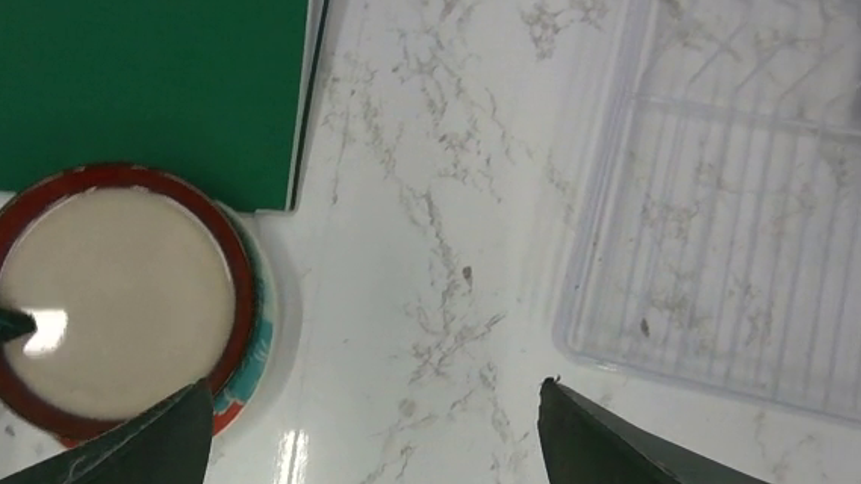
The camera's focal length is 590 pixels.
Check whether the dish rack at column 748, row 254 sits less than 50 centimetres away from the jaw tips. Yes
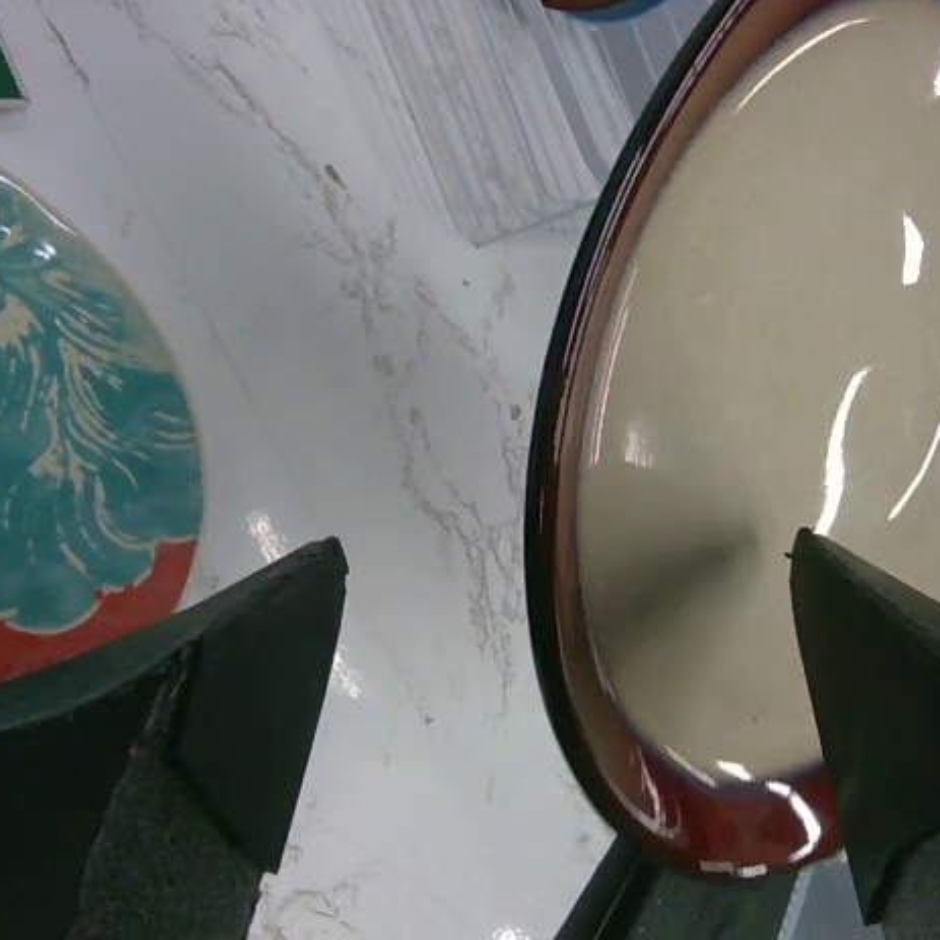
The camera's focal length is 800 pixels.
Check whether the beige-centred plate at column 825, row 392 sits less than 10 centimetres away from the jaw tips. Yes
